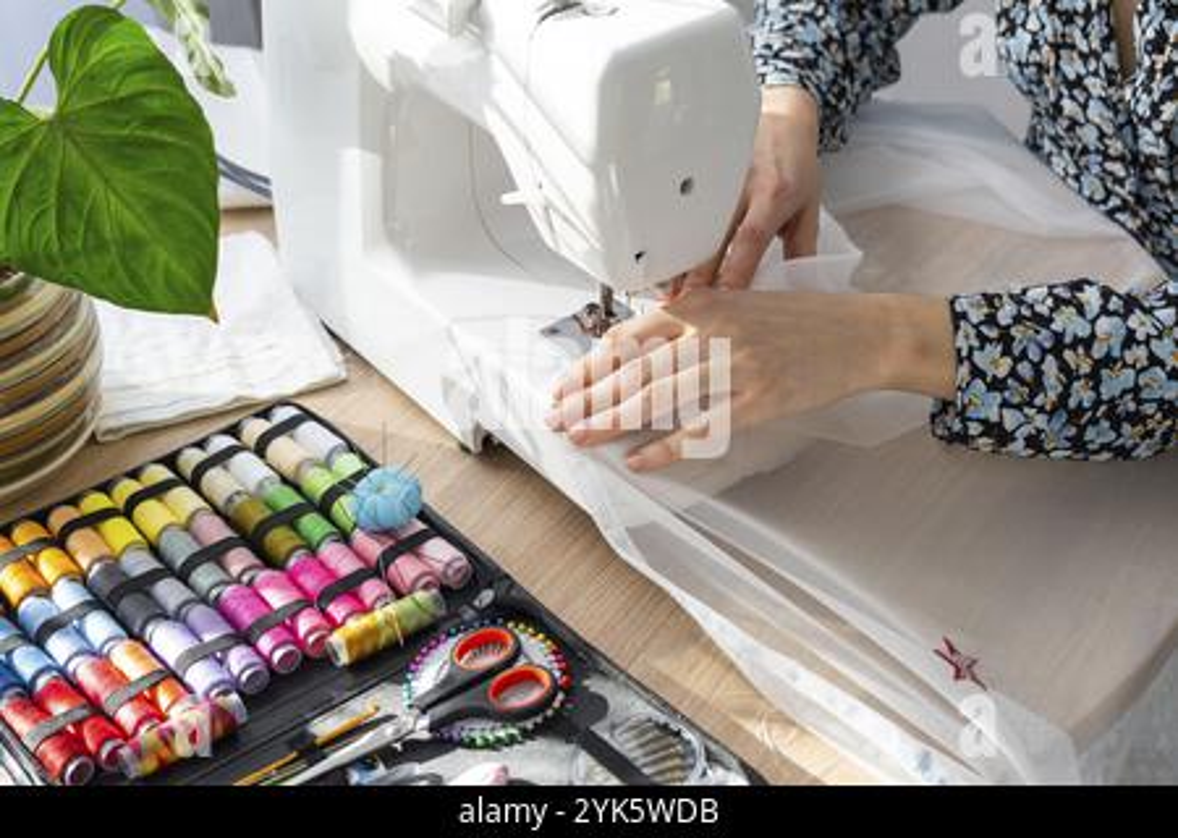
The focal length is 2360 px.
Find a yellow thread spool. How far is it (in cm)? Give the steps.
Pixel: (386, 627)
Edges: (328, 655), (443, 601)
Size in pixels = √((443 - 328)² + (655 - 601)²) = 127 px
True size ≈ 5.1 cm
Depth = focal length × true size / size in pixels = 2360 × 5.1 / 127 = 94.8 cm
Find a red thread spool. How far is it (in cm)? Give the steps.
Pixel: (87, 726)
Edges: (45, 682), (116, 765)
Size in pixels = √((116 - 45)² + (765 - 682)²) = 109 px
True size ≈ 4.2 cm
Depth = focal length × true size / size in pixels = 2360 × 4.2 / 109 = 90.9 cm
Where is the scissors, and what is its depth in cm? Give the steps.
Pixel: (459, 697)
Edges: (286, 781), (540, 666)
Size in pixels = √((540 - 286)² + (781 - 666)²) = 279 px
True size ≈ 11.0 cm
Depth = focal length × true size / size in pixels = 2360 × 11.0 / 279 = 93.0 cm
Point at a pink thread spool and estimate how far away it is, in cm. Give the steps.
Pixel: (399, 566)
Edges: (352, 535), (435, 587)
Size in pixels = √((435 - 352)² + (587 - 535)²) = 98 px
True size ≈ 4.0 cm
Depth = focal length × true size / size in pixels = 2360 × 4.0 / 98 = 96.3 cm
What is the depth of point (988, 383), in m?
0.971
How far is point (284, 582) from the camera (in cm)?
96.4
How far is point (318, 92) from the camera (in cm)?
105.1
